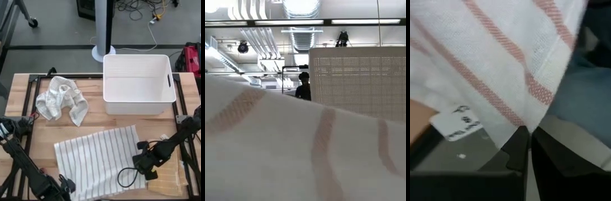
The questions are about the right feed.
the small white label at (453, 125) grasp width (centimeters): 3.6
